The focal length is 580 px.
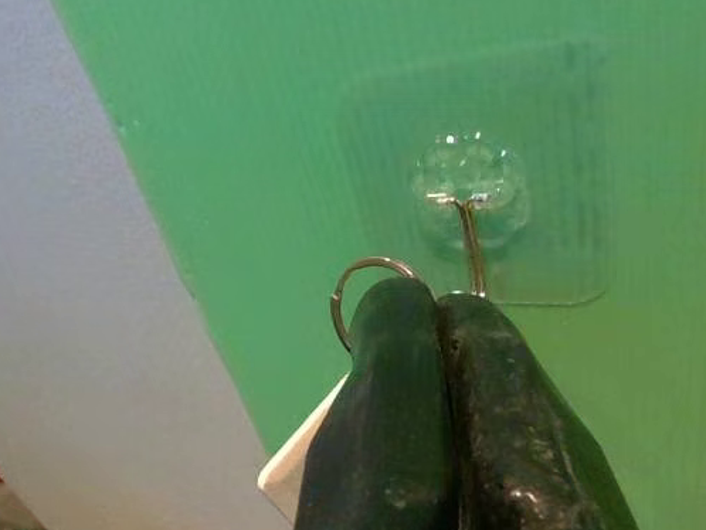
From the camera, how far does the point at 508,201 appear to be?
0.12 meters

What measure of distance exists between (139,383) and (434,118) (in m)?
0.21

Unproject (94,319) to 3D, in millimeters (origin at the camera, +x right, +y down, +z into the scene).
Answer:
(-114, 24, 259)

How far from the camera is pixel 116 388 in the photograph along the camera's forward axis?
0.29 m

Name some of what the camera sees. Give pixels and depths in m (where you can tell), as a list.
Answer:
- key ring (360, 288)
- hook (465, 224): 0.127 m

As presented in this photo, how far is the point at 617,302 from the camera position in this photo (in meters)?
0.12

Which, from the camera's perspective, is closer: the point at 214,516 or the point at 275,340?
the point at 275,340

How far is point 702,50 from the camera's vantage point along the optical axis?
0.09m

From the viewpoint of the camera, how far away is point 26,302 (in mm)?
280

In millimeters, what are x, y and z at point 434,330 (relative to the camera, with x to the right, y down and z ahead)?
(12, 9, 80)

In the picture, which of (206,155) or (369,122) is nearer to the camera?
(369,122)

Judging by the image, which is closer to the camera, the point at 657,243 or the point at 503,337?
the point at 503,337

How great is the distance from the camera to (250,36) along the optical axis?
13.5 cm

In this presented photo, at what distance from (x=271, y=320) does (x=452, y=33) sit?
111 mm

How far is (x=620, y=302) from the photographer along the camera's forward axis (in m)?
0.12

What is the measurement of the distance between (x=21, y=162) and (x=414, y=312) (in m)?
0.19

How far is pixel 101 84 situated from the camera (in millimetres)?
166

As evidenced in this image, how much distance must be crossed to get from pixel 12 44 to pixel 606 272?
7.44 inches
